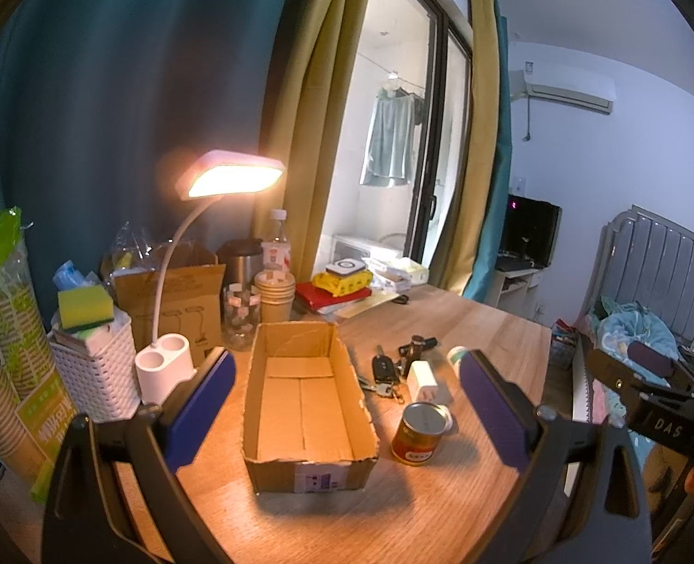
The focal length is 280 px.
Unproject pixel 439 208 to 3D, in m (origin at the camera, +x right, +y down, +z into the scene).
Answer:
(0.476, -0.373, 1.369)

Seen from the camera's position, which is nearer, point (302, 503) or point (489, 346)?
point (302, 503)

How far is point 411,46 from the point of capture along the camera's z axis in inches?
44.23

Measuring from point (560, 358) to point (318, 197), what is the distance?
7.187 ft

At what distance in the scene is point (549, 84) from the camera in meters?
1.389

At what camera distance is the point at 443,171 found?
1604 millimetres

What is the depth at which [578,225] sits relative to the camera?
1620 millimetres

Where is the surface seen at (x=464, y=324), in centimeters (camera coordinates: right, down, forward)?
(28.6, 10.5, 64.4)

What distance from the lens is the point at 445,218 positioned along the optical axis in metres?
1.325

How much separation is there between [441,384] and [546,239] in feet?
5.732

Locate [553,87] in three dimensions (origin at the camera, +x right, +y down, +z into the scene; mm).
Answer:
(1650, -1518, 1378)

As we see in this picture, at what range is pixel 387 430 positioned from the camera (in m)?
0.332

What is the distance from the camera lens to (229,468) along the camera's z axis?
0.784 ft

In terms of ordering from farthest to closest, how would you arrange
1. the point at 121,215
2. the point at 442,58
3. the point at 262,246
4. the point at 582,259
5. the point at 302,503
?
the point at 582,259 → the point at 442,58 → the point at 262,246 → the point at 121,215 → the point at 302,503

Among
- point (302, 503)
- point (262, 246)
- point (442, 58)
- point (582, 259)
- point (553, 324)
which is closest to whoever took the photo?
point (302, 503)

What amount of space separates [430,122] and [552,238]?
1.200m

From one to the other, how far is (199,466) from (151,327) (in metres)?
0.198

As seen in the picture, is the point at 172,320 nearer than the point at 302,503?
No

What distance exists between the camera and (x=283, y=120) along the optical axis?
46.2 centimetres

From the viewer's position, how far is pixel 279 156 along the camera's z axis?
1.624 feet

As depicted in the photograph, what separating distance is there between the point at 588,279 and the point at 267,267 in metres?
2.339

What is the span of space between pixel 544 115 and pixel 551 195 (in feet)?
2.259

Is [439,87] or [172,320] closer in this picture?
[172,320]
